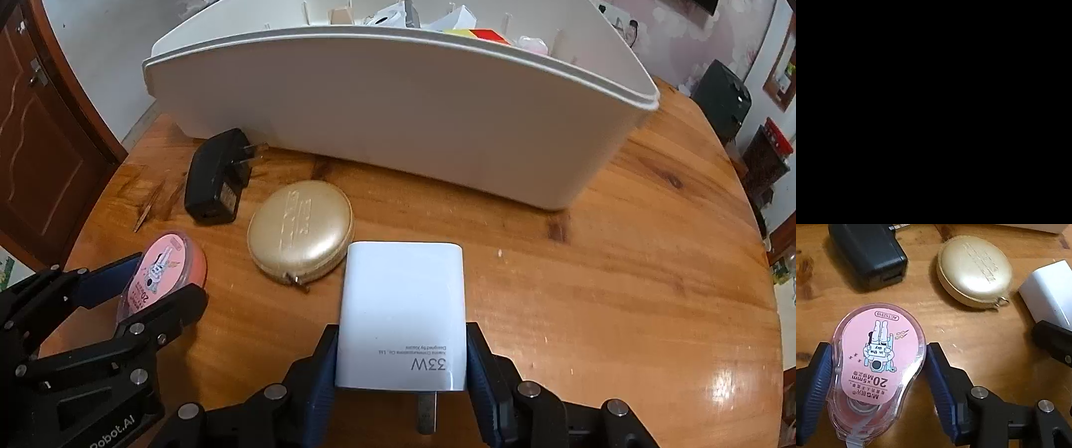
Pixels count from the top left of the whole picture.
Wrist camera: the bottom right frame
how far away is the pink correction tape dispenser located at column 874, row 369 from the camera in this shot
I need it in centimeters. 9.8cm, roughly.
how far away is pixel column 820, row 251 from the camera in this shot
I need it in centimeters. I'd say 13.6cm.
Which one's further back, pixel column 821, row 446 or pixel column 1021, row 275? That's pixel column 1021, row 275.
